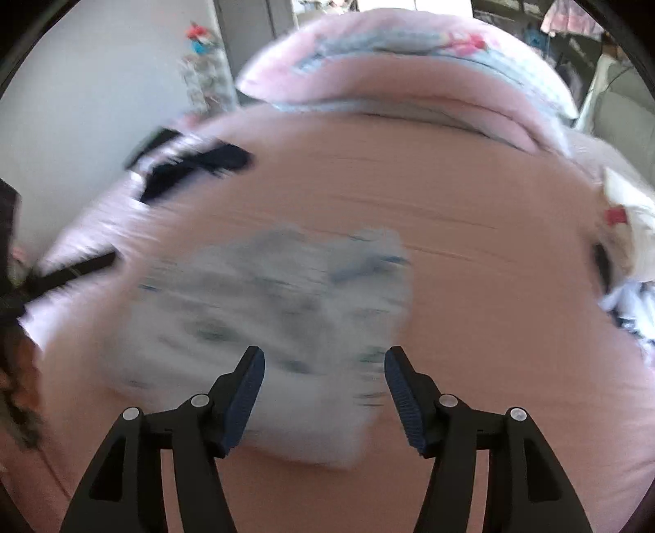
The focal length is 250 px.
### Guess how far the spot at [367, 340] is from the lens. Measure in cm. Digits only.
19.7

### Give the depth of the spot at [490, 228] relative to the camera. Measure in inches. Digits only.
10.4

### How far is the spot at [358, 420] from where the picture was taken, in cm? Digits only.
15.8

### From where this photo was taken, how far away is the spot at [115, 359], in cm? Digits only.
20.2

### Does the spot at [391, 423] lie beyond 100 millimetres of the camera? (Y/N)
Y

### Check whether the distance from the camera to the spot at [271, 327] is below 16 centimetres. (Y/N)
N

